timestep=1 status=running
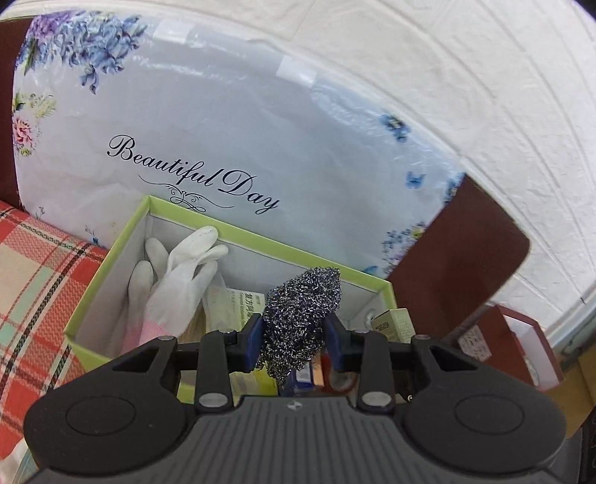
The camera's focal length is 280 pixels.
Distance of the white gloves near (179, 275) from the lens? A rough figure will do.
9in

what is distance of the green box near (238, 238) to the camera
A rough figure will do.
10in

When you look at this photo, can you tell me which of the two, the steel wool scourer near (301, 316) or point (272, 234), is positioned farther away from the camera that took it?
Point (272, 234)

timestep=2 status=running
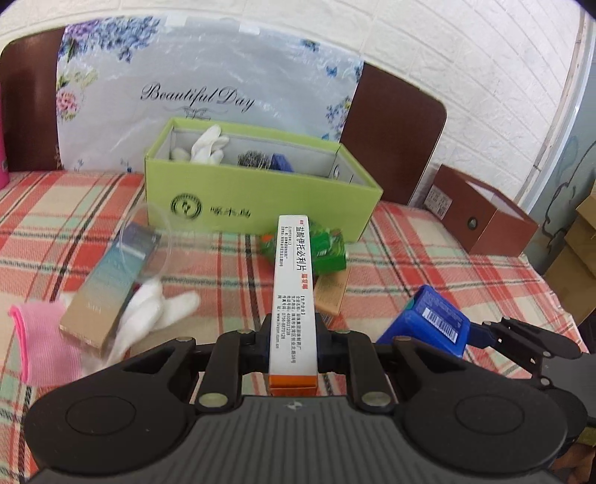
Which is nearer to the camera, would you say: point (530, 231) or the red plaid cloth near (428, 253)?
The red plaid cloth near (428, 253)

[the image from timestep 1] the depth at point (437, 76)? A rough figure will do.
8in

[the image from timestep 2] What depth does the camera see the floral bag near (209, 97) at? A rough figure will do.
14in

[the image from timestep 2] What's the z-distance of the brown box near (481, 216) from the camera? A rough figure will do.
17in

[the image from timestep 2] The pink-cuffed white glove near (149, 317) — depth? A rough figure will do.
7in

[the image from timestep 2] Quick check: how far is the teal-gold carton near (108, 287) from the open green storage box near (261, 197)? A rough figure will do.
7in

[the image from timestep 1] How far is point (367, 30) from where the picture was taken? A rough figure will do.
7in

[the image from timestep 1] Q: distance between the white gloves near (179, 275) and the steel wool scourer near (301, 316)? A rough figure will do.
6in

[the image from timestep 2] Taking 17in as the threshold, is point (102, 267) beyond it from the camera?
No

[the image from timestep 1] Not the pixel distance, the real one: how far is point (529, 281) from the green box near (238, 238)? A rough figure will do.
20in

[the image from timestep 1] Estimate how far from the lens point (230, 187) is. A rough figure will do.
9in

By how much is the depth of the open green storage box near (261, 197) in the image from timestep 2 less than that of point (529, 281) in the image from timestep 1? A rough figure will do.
3in

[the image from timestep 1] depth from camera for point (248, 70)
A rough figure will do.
7in

